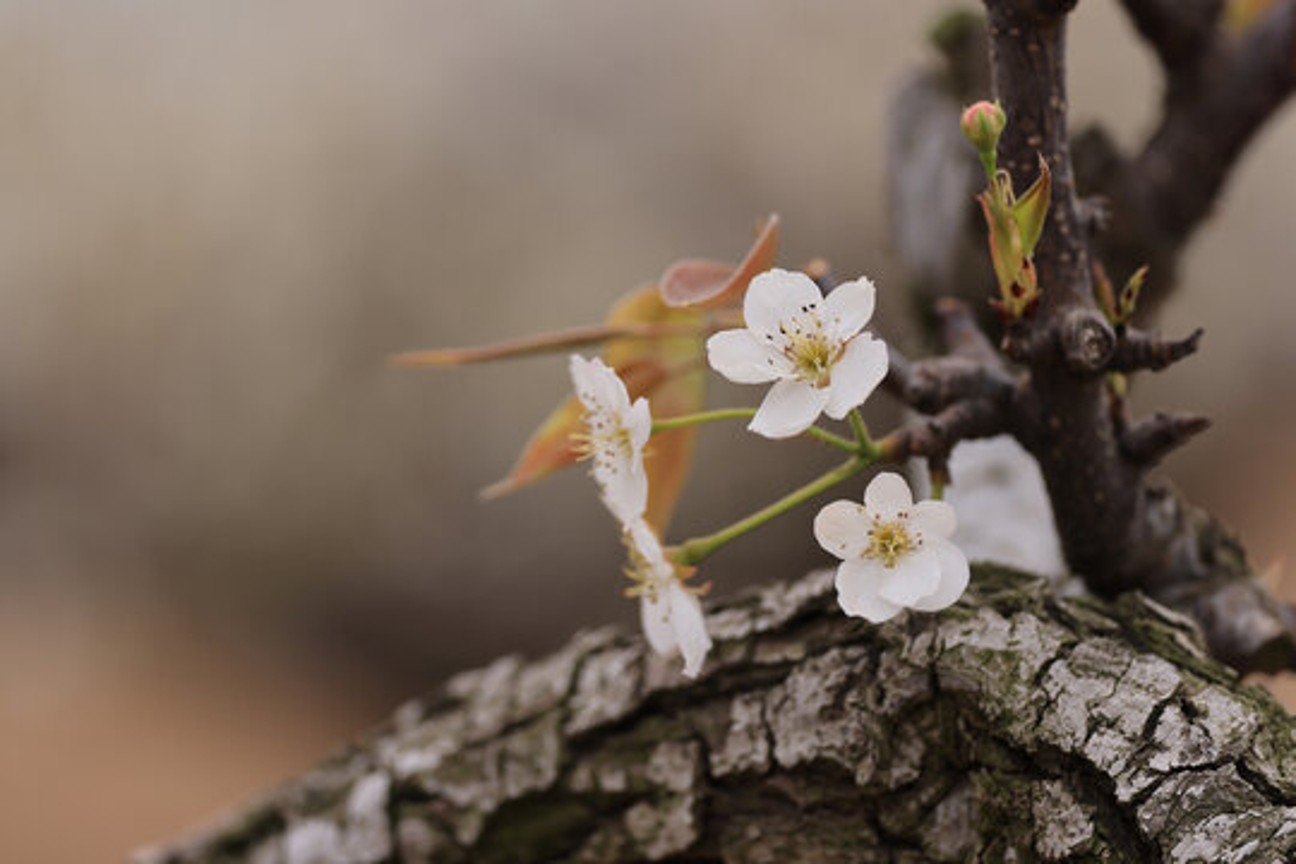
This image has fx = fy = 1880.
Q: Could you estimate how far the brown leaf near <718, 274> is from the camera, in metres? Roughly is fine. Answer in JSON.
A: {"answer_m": 0.39}
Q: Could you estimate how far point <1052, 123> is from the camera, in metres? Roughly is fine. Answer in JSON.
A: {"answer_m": 0.35}
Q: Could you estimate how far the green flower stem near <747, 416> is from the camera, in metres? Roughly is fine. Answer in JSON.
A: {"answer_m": 0.35}
